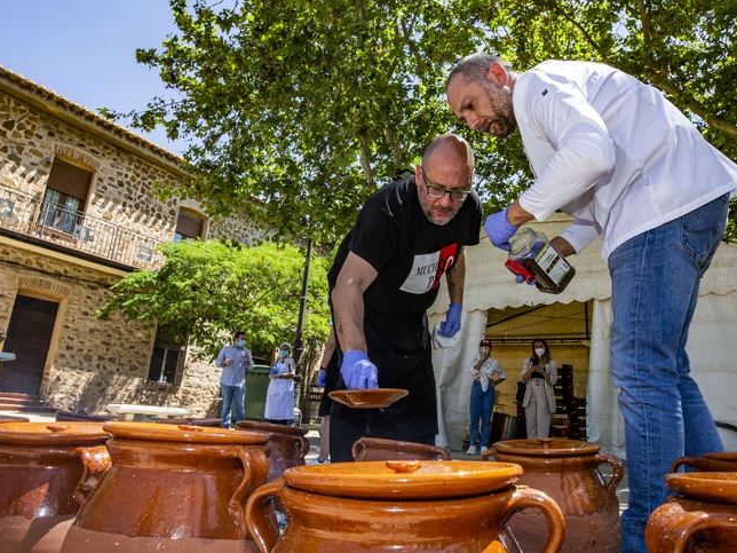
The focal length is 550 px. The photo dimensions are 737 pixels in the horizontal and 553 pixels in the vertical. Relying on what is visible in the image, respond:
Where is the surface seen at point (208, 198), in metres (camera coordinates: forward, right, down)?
(8.77, -2.48, -1.21)

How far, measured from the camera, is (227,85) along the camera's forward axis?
25.9ft

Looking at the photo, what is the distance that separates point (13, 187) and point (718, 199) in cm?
1419

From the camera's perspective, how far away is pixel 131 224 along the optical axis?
1473cm

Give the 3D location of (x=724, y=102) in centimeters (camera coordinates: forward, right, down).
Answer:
(663, 445, -217)

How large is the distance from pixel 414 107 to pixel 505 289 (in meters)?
2.93

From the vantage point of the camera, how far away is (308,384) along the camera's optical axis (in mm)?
16999

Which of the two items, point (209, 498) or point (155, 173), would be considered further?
point (155, 173)

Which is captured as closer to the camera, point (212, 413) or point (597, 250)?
point (597, 250)

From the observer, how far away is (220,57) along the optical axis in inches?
317

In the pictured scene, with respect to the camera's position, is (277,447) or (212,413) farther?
(212,413)

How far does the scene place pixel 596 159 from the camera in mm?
1746

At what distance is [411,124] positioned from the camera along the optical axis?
766cm

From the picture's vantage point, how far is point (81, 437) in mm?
1578

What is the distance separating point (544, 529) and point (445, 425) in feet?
18.5

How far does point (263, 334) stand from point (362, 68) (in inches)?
298

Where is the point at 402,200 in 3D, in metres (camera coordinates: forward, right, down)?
(2.44, 0.15, -0.34)

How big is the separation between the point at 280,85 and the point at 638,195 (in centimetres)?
617

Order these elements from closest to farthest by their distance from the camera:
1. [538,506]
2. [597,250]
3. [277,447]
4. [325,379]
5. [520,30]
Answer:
[538,506]
[277,447]
[325,379]
[597,250]
[520,30]

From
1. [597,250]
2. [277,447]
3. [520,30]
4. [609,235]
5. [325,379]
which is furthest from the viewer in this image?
[520,30]

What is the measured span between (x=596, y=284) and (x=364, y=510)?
5908 millimetres

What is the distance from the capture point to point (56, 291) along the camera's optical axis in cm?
1312

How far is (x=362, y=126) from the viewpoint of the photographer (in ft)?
22.0
